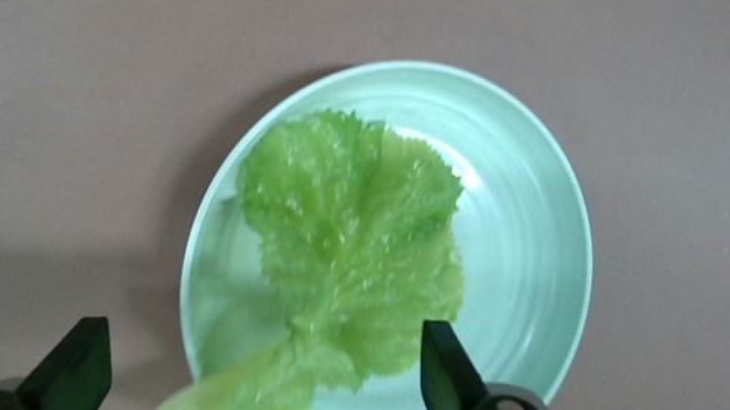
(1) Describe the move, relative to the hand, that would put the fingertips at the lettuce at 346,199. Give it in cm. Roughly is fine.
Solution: Right by 3 cm, up by 3 cm, forward by 7 cm.
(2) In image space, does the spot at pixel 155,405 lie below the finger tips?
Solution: Yes.
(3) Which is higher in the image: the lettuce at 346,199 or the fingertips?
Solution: The lettuce at 346,199.
